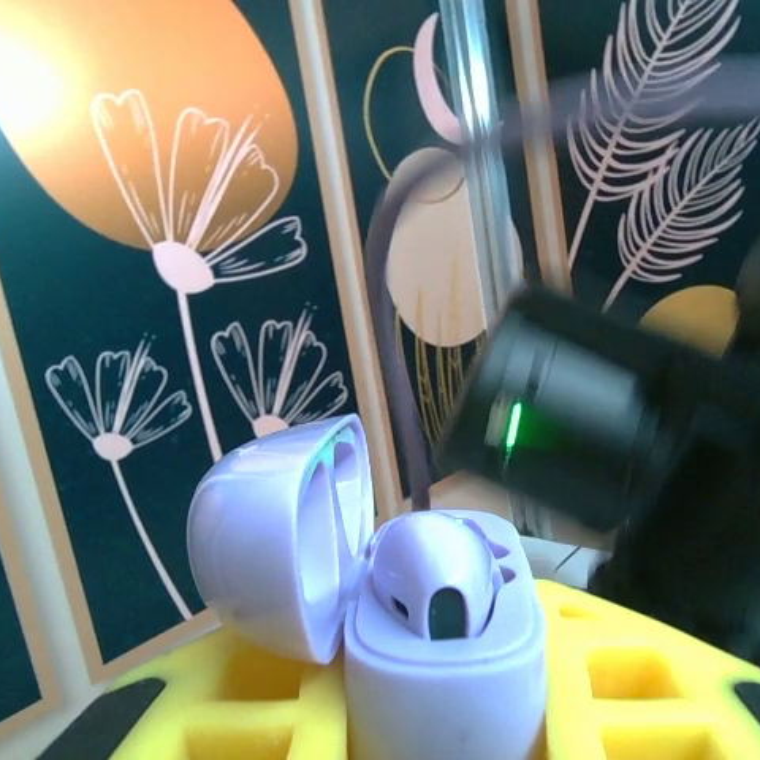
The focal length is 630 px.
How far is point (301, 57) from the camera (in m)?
0.633
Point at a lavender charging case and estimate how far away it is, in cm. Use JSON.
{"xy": [293, 569], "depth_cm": 6.3}
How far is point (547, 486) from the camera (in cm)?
17.3
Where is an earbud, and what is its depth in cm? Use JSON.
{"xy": [434, 542], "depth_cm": 6.7}
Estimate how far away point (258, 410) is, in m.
0.595
